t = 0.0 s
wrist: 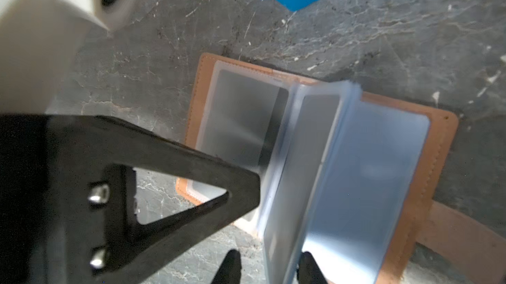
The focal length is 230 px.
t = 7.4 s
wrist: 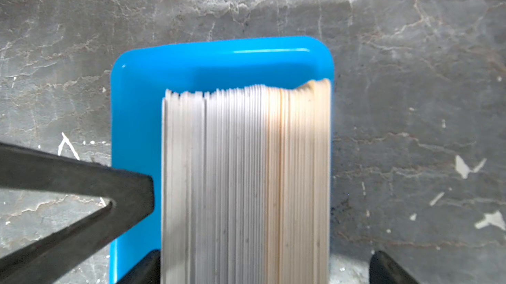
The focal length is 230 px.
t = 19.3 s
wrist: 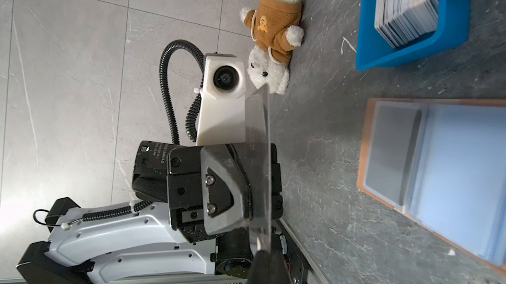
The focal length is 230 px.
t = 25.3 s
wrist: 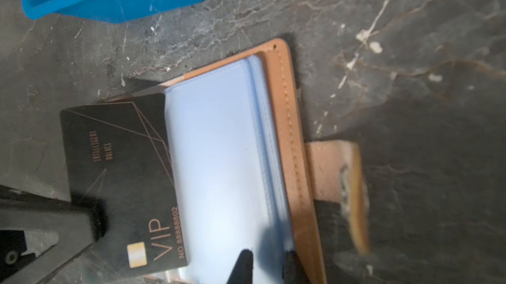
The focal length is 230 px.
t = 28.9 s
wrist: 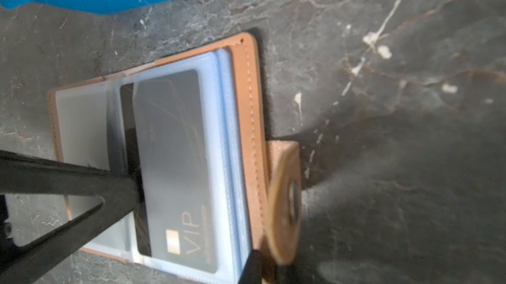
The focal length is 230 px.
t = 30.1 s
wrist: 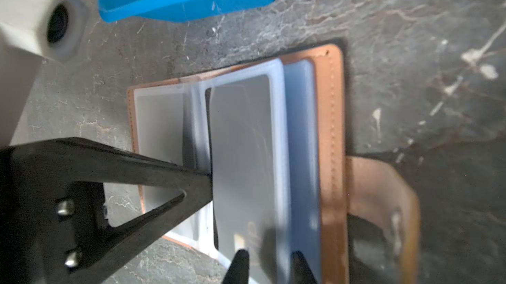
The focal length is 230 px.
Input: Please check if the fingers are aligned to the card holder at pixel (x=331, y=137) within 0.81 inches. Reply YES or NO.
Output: NO
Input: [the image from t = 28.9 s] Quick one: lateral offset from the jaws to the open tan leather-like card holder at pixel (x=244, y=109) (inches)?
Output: left by 0.4
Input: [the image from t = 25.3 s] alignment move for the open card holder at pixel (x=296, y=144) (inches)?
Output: right by 0.5 / up by 1.6
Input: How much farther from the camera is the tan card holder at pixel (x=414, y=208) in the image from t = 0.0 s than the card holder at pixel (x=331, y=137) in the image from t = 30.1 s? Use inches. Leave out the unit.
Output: 0.9
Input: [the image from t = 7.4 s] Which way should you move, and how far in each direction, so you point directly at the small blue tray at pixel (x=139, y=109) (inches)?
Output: left by 2.3 / up by 1.9
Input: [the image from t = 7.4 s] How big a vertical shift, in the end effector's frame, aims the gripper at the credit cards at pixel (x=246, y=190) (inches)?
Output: up by 1.4
